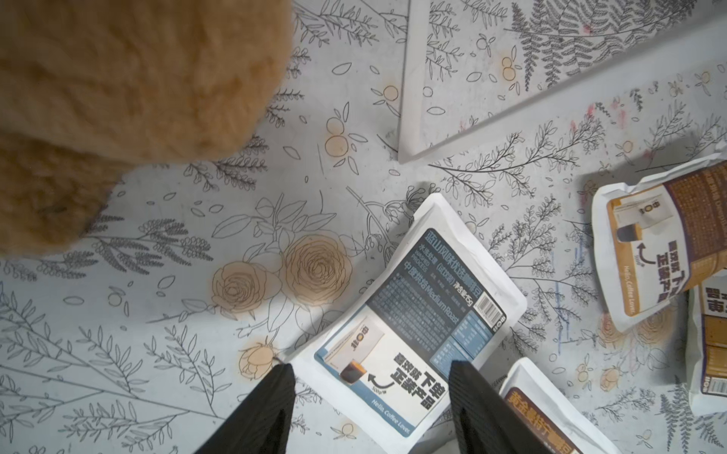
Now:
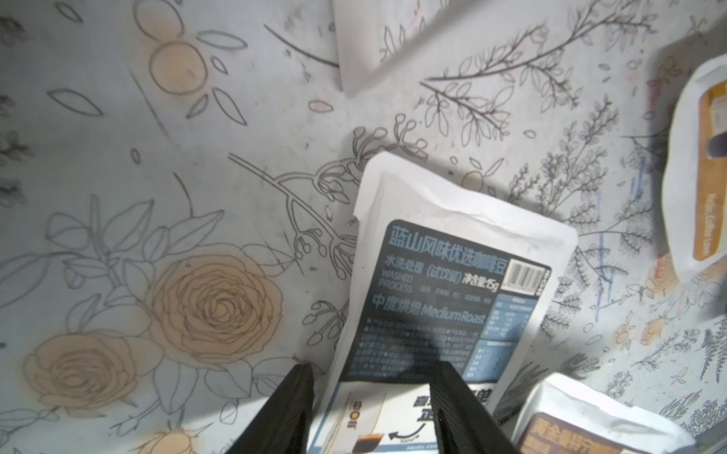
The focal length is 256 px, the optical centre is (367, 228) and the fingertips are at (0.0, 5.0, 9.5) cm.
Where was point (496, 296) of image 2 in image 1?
[469, 310]
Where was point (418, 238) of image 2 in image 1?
[439, 244]
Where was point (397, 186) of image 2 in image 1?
[438, 212]
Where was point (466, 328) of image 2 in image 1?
[445, 320]
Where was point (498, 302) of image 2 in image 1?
[469, 316]
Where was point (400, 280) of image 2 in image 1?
[422, 261]
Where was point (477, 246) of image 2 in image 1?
[467, 269]
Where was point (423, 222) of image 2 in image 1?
[445, 238]
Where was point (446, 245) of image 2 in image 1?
[452, 257]
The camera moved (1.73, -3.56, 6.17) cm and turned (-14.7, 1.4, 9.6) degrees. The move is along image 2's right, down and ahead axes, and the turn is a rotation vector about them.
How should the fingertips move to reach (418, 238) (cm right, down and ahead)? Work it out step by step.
Match in image 1: (439, 244)
Lens distortion: small
Corrected for the turn = (439, 244) rotated by (14.7, -1.4, -9.6) degrees = (430, 166)
Disparity in y = 166 - 238 = -72 px
Pixels from centre = 166 - 228 = -62 px
Depth = (focal length * move down - pixels from centre * move ahead) / disparity = (256 * (-3.56) - (-62) * 6.17) / (-72) = (-911.36 - (-382.54)) / (-72) = -528.82 / (-72) = 7.3 cm
Right of the camera = (x - centre x) * depth / focal length = (418 - 367) * 7.3 / 256 = 1.5 cm
Down from the camera = (y - centre y) * depth / focal length = (238 - 228) * 7.3 / 256 = 0.3 cm
Offset = (right, down, depth) - fingertips = (1.5, 0.3, 7.3) - (0.0, 5.0, 9.5) = (1.5, -4.7, -2.2) cm
Would closing now pinch that exact spot? no
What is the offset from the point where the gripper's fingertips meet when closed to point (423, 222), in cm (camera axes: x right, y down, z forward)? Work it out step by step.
Match in image 1: (445, 238)
Lens distortion: small
Corrected for the turn = (445, 238) rotated by (14.7, -1.4, -9.6) degrees = (435, 159)
Disparity in y = 159 - 222 = -63 px
Pixels from centre = 159 - 228 = -69 px
Depth = (focal length * move down - pixels from centre * move ahead) / disparity = (256 * (-3.56) - (-69) * 6.17) / (-63) = (-911.36 - (-425.73)) / (-63) = -485.63 / (-63) = 7.7 cm
Right of the camera = (x - centre x) * depth / focal length = (423 - 367) * 7.7 / 256 = 1.7 cm
Down from the camera = (y - centre y) * depth / focal length = (222 - 228) * 7.7 / 256 = -0.2 cm
Offset = (right, down, depth) - fingertips = (1.7, -0.2, 7.7) - (0.0, 5.0, 9.5) = (1.7, -5.2, -1.8) cm
Would closing now pinch that exact spot? no
